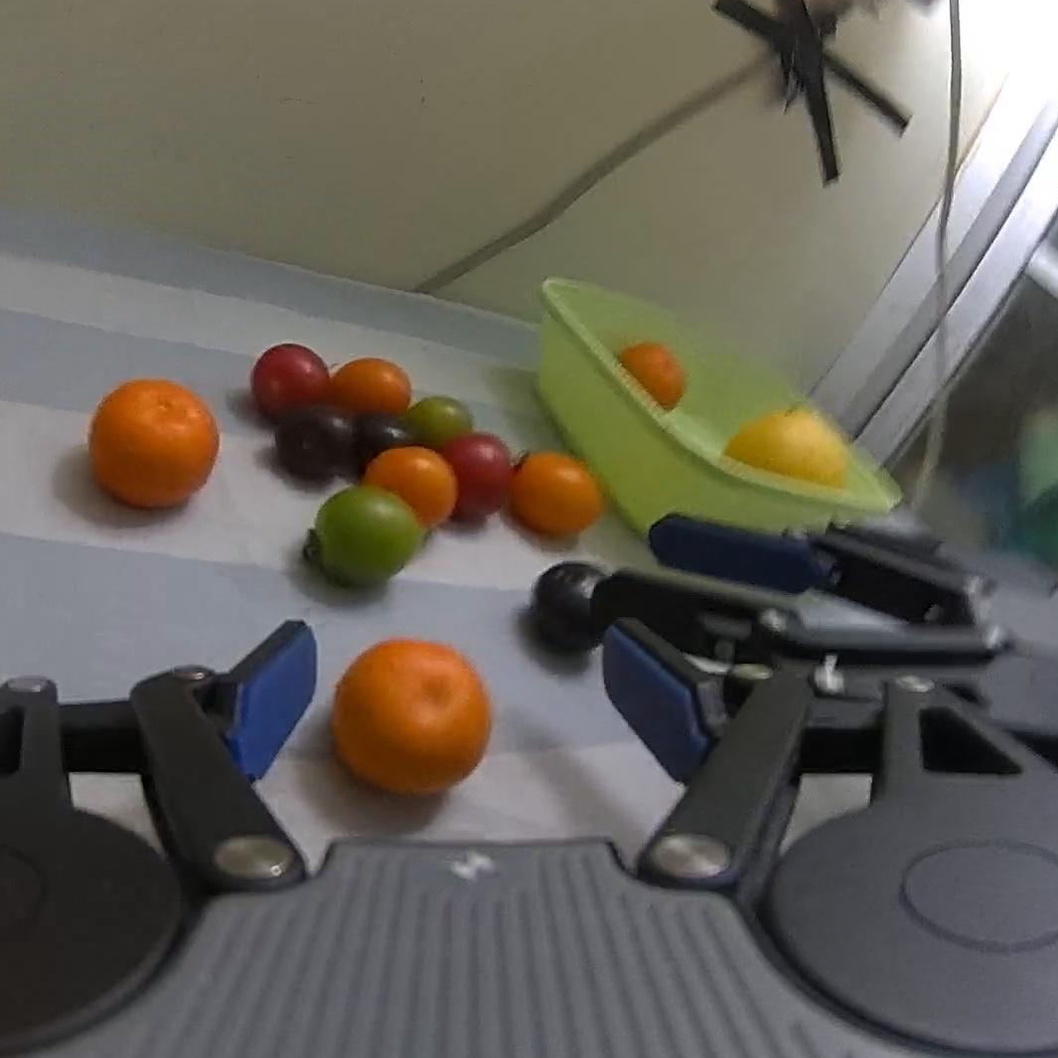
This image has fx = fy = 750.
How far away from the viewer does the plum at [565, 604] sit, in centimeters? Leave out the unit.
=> 22.6
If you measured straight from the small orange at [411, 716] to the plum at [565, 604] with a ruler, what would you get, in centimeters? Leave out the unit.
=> 8.6
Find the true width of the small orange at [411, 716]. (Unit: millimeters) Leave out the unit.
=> 36
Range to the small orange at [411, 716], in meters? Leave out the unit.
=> 0.151
